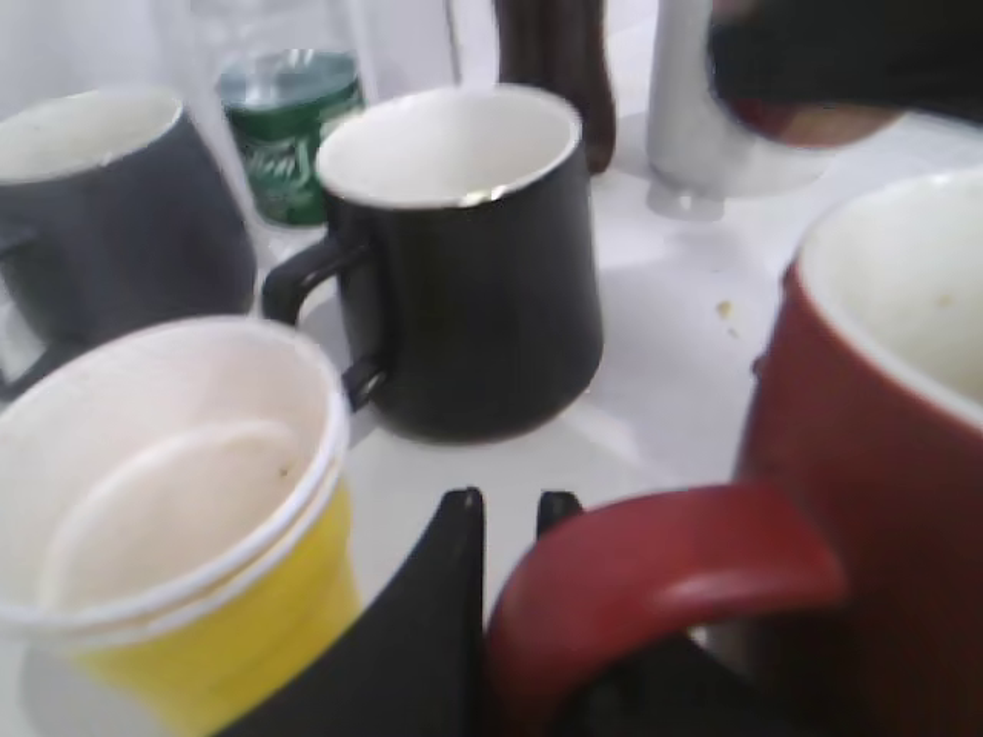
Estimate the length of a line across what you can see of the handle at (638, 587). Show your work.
True size ≈ 3.4 cm
Edges: (488, 652), (806, 516)
Size in the image = √((806 - 488)² + (652 - 516)²) = 346 px
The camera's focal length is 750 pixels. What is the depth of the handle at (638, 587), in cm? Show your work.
Distance = focal length × true size / size in the image = 750 × 3.4 / 346 = 7.4 cm
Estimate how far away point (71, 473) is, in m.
0.160
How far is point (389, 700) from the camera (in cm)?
6.5
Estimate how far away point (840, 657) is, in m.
0.076
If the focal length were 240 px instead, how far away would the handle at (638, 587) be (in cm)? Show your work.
Distance = focal length × true size / size in the image = 240 × 3.4 / 346 = 2.4 cm
